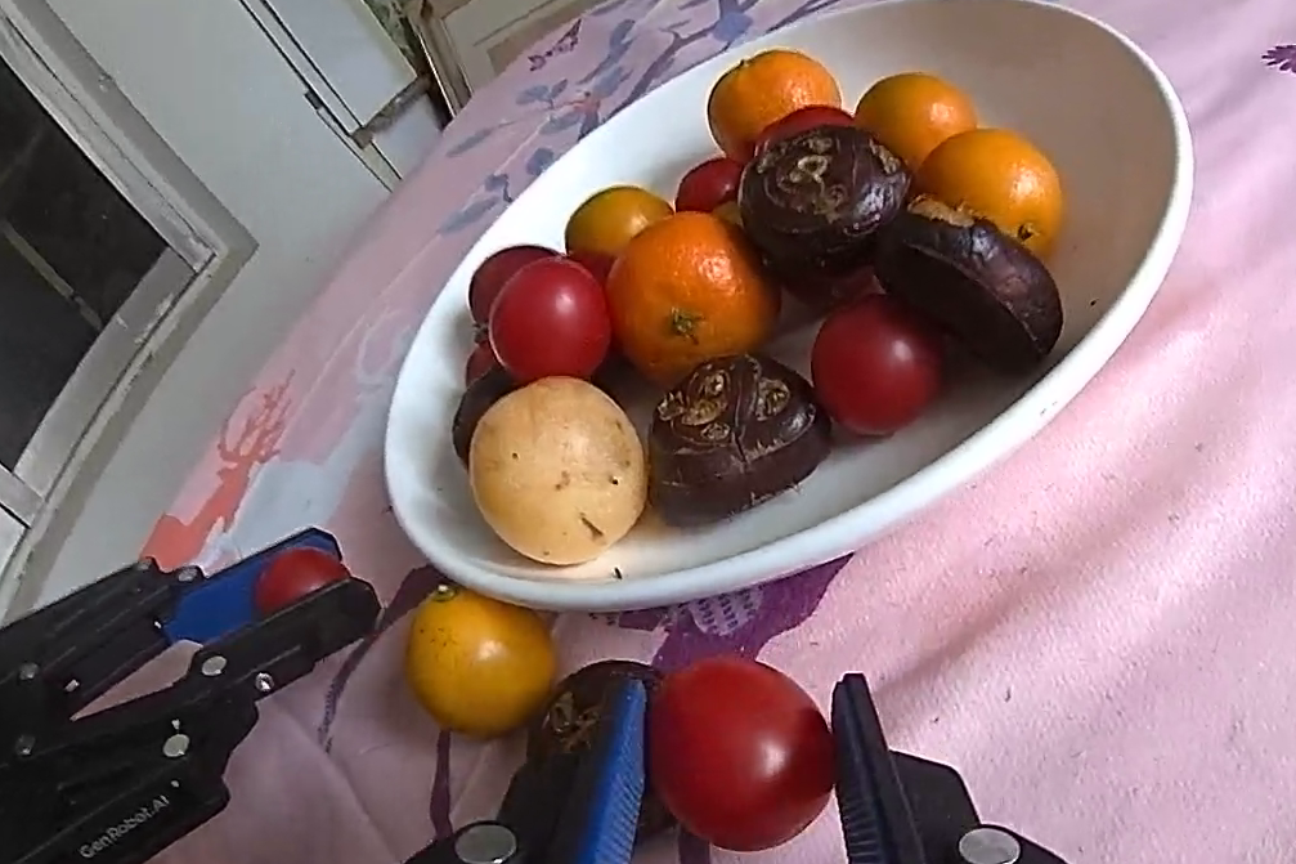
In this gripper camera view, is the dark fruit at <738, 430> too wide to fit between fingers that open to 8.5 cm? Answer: no
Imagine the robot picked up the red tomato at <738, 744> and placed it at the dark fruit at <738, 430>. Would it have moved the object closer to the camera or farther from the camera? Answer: farther
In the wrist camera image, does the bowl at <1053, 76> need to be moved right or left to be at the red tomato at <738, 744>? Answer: left
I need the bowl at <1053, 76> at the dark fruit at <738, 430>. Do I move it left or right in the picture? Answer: left
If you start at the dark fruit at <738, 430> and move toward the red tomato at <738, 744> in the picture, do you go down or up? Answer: down
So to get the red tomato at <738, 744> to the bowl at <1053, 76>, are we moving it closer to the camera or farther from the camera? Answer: farther
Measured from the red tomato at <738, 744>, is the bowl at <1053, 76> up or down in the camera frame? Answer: up
